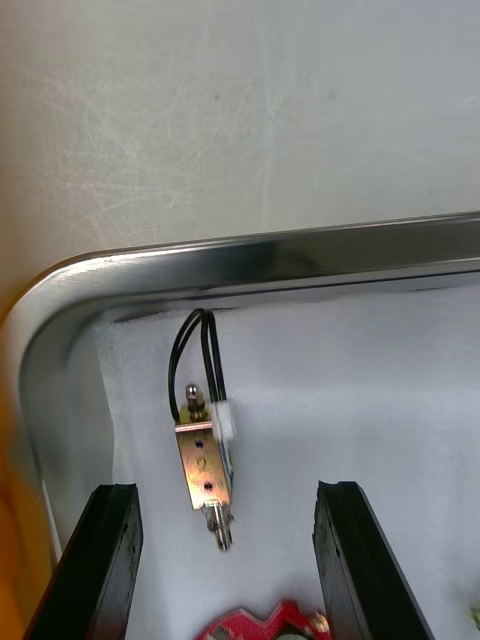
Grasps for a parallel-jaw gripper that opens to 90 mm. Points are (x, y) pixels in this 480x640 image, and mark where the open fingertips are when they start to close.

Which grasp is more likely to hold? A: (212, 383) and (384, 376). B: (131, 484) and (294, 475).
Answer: B

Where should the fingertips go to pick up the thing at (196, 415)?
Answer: [[158, 471], [269, 447]]

